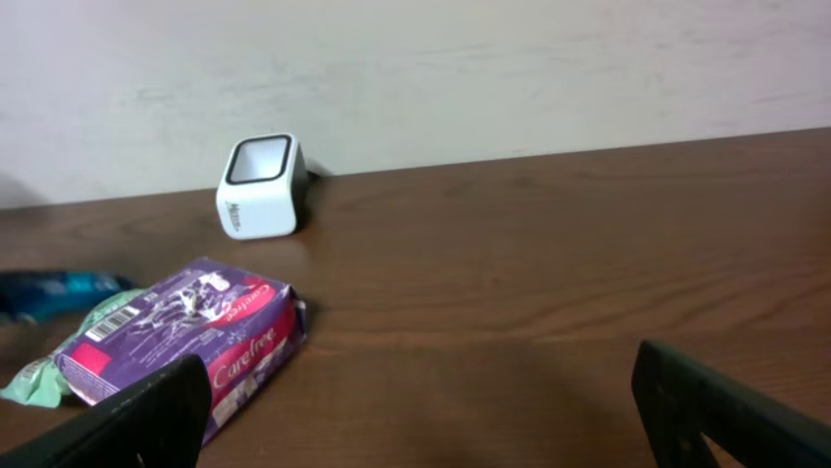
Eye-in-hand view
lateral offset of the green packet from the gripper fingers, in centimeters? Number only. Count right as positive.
-27.2
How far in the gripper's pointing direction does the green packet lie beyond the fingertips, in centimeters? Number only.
15.7
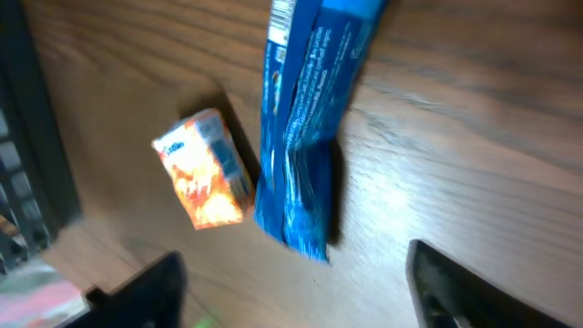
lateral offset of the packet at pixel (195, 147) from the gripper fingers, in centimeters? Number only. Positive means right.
-6.0
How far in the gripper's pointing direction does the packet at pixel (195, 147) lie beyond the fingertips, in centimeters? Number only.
10.2
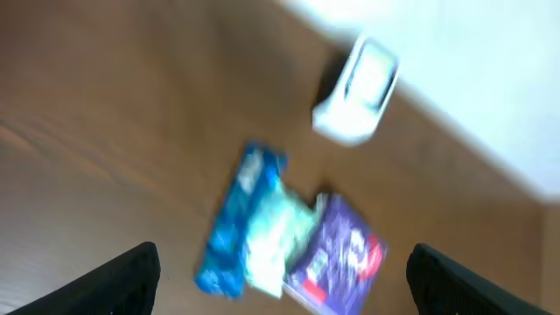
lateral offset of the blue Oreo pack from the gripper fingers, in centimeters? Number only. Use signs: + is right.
-7.2
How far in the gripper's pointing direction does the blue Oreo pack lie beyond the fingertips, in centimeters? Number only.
16.7
